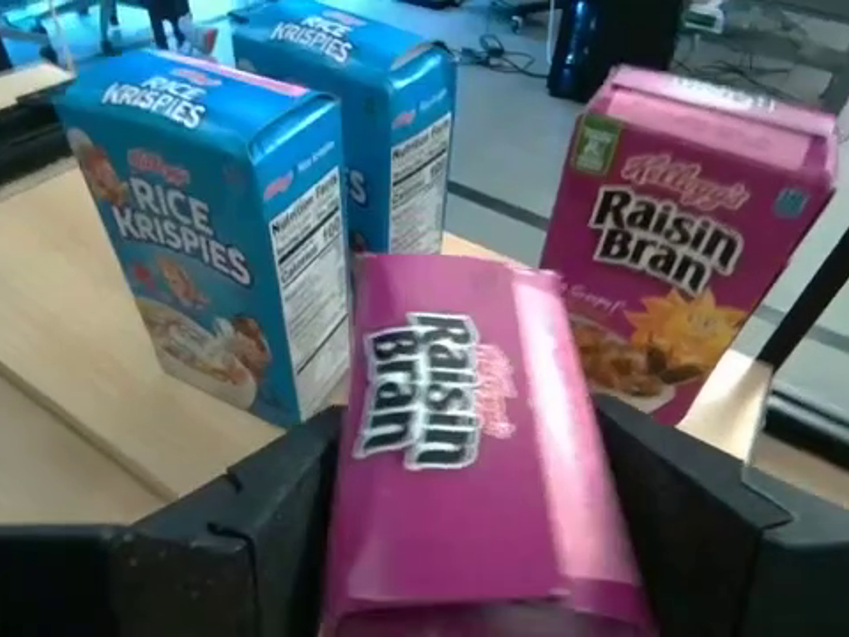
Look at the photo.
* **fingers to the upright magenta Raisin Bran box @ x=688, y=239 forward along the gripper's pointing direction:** 0.072 m
